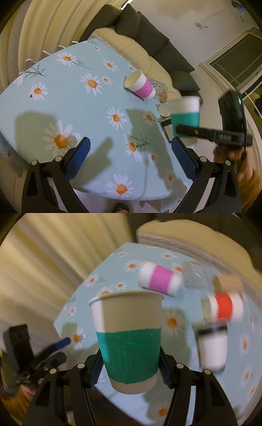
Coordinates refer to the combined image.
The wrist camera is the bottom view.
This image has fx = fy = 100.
Tell me which of pixel 124,325 and the black-banded cup at 212,344 is more distant from the lens. Answer in a sentence. Measured from the camera, the farther of pixel 124,325 and the black-banded cup at 212,344 is the black-banded cup at 212,344.
Tell me which of pixel 95,265 and pixel 120,258 is more distant from the lens. Answer in a sentence. Measured from the camera, the farther of pixel 95,265 and pixel 120,258 is pixel 95,265.
Tell me which of pixel 208,323 and pixel 86,375 is more distant from the lens. Answer in a sentence. Measured from the camera, the farther of pixel 208,323 and pixel 86,375 is pixel 208,323.
What's the range from the camera to pixel 204,338? Answer in a sentence. From the lens, pixel 204,338 is about 5.0 inches away.
is pixel 211,331 further away than 10 inches from cam nope
